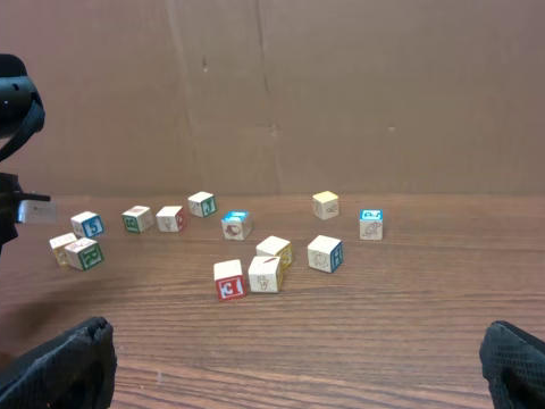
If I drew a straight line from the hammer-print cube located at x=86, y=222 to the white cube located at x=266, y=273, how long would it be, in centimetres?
32.1 centimetres
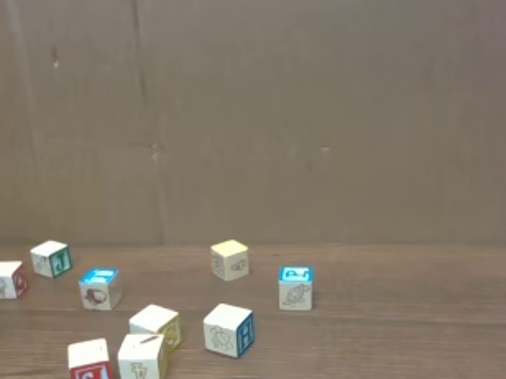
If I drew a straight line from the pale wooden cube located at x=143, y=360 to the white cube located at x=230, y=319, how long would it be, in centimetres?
8.1 centimetres
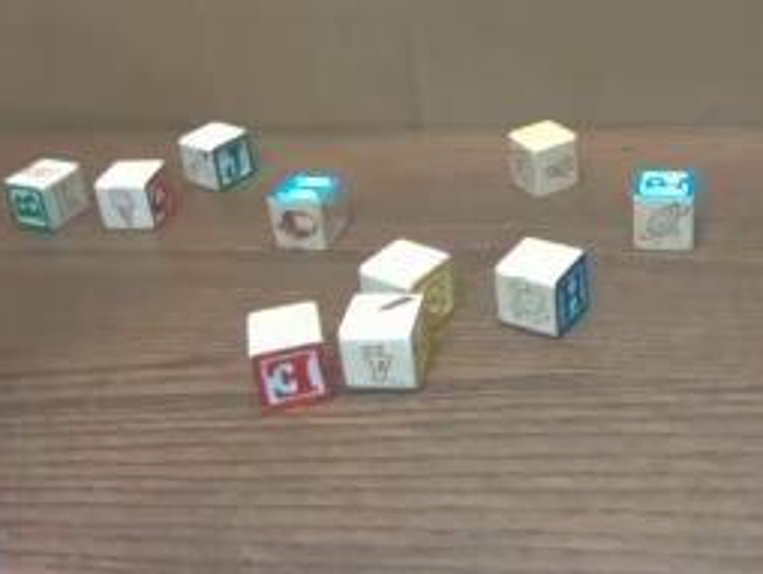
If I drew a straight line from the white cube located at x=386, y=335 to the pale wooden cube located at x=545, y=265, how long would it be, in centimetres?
8.0 centimetres
